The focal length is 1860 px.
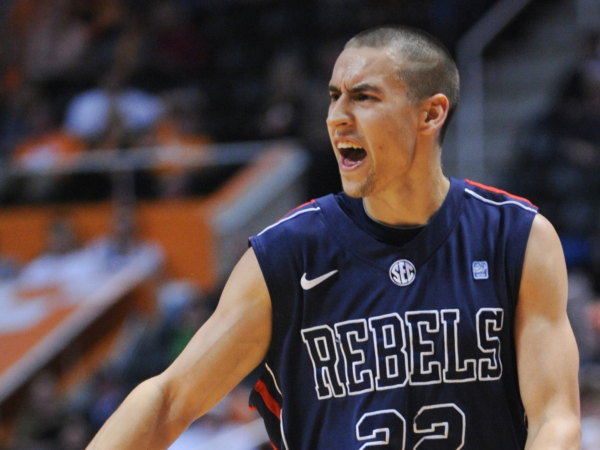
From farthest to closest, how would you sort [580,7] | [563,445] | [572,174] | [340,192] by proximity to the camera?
[580,7] > [572,174] > [340,192] > [563,445]

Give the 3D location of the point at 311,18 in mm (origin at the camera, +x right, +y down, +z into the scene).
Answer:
(133, -2314, 20765)

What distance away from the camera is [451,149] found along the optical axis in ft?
60.4

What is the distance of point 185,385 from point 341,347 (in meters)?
0.50

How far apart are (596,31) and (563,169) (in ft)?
5.62

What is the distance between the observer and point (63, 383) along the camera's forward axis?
701 inches

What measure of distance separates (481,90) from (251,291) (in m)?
14.4

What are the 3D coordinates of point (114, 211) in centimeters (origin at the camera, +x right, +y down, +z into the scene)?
(-190, -14, 1900)

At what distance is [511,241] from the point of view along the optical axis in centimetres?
545

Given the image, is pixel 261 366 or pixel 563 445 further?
pixel 261 366

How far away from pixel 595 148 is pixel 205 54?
7.04 meters

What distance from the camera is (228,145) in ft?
63.6

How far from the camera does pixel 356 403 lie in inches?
211

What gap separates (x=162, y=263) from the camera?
1841 cm

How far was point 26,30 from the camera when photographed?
22.9 meters

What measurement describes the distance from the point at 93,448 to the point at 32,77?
18.2 m

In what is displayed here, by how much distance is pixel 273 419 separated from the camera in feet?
18.8

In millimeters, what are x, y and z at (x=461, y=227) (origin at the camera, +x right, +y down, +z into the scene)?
(489, 7, 5618)

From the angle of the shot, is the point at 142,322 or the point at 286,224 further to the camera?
the point at 142,322

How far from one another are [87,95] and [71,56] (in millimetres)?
1151

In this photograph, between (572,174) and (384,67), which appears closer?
(384,67)

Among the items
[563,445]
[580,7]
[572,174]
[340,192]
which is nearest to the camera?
[563,445]

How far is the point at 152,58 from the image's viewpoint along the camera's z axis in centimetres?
2131
